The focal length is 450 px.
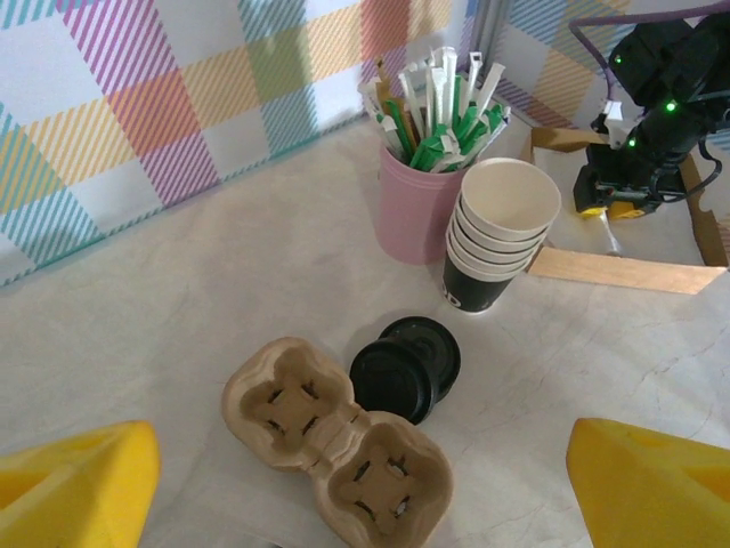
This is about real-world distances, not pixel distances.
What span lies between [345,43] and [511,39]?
31.2 centimetres

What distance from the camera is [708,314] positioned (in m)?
0.530

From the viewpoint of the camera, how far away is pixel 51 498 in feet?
0.209

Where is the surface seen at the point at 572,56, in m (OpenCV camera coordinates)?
(0.329, -0.337, 0.683)

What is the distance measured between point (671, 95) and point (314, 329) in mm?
429

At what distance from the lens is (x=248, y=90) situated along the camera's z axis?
590 mm

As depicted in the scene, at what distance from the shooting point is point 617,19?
0.457 m

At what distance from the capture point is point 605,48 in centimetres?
63.9

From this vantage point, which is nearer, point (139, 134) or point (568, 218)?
point (139, 134)

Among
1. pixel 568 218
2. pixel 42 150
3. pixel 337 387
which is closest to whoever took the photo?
pixel 337 387

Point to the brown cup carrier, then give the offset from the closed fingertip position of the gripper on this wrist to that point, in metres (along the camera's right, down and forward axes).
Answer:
(332, 438), offset (-0.023, 0.106, 0.294)

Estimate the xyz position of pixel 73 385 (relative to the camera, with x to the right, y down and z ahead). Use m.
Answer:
(-0.309, 0.119, 0.481)

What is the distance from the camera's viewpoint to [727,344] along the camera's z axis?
51.0cm

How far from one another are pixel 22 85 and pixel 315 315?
14.81 inches

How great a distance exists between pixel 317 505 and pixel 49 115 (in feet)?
1.550

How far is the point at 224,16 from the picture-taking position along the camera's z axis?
19.91 inches

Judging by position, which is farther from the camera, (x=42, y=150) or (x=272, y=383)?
(x=42, y=150)

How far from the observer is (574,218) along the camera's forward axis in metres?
0.577
